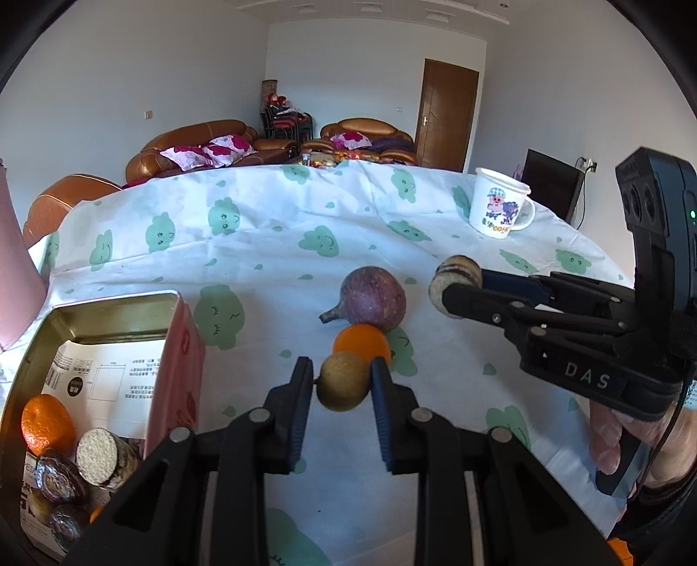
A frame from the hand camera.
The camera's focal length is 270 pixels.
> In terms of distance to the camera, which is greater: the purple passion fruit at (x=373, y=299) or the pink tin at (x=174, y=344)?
The purple passion fruit is the farther one.
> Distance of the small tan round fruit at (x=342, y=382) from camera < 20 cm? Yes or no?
yes
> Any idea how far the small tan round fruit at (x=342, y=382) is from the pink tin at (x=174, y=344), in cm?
My estimate is 9.3 cm.
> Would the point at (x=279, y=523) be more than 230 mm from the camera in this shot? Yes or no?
no
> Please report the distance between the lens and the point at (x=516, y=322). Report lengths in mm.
I'd say 102 mm.
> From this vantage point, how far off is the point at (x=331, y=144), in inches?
I'd estimate 119.4 in.
